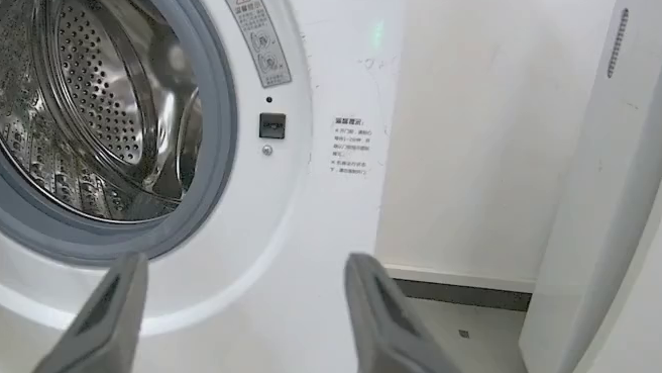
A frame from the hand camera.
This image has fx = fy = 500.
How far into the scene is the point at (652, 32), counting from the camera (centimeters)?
About 60.4 cm.
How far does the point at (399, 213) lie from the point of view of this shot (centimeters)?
About 98.5 cm.
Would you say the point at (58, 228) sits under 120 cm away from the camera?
Yes.
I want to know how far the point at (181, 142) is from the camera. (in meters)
About 0.820 m.
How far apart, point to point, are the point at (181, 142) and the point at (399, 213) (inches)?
About 17.0 in.
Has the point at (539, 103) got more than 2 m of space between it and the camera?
No.
